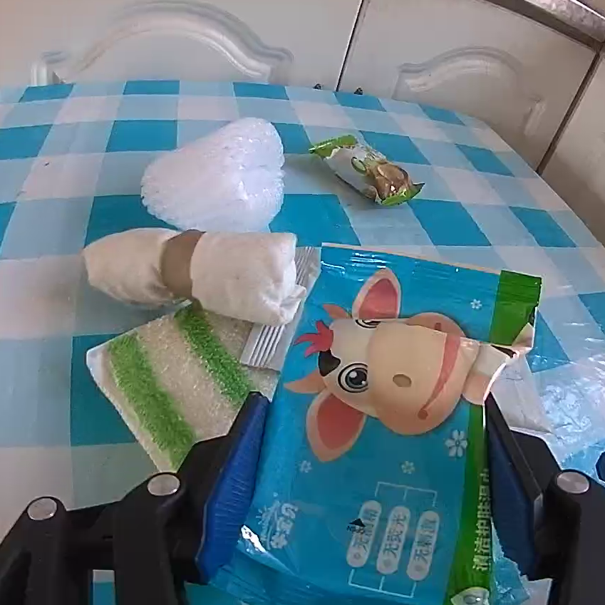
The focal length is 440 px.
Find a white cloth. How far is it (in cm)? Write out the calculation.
Location: (241, 274)
Endpoints: (191, 277), (296, 279)
Size in the image = √((296 - 191)² + (279 - 277)²) = 105 px
Actual size ≈ 4.1 cm
Distance from the camera = focal length × actual size / size in the image = 440 × 4.1 / 105 = 17.2 cm
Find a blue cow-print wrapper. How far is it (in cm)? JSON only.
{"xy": [368, 528], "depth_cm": 8.9}
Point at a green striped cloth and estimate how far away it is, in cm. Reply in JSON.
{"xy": [174, 380], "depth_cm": 15.2}
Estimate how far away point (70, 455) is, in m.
0.13
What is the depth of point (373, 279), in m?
0.14
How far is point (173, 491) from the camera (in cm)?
7.3
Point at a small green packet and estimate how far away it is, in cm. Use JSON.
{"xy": [353, 162], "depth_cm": 30.7}
